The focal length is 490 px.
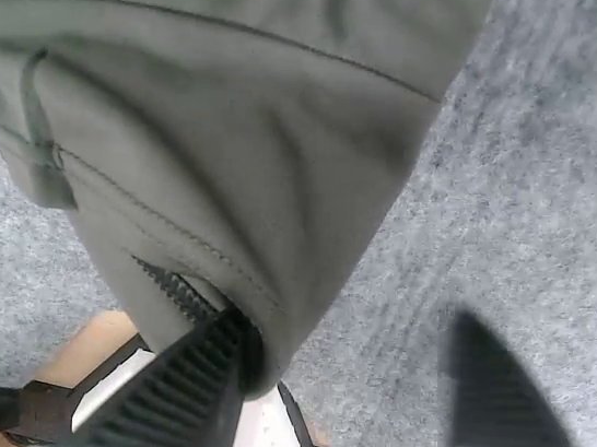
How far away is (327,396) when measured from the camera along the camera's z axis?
23.2cm

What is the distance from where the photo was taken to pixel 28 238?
0.660 feet

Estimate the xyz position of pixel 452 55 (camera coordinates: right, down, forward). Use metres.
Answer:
(0.046, -0.051, 0.149)

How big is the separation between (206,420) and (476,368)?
0.172 ft

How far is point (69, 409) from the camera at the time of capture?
0.821ft

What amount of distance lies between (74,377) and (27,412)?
0.108 feet

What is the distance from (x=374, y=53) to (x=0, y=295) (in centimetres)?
18.3

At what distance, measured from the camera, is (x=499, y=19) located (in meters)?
0.15

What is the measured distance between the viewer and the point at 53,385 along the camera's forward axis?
24.9cm

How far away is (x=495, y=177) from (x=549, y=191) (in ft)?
0.06

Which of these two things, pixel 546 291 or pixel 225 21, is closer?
pixel 225 21

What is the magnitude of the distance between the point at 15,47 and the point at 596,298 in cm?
22.1

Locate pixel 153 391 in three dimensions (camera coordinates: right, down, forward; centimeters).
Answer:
(-2.7, 3.1, 9.2)

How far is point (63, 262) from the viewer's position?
0.677ft

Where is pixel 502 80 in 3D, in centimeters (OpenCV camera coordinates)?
(6.5, -4.6, 15.7)

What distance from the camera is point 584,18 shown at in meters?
0.15

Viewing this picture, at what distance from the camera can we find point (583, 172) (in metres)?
0.17

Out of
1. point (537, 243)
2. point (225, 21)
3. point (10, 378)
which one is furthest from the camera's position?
point (10, 378)

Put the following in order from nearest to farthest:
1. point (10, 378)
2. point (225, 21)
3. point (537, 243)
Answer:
point (225, 21)
point (537, 243)
point (10, 378)

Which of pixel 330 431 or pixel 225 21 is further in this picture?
pixel 330 431

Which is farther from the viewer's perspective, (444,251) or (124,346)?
(124,346)

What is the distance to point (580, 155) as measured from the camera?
0.17 m

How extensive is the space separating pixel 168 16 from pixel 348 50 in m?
0.05
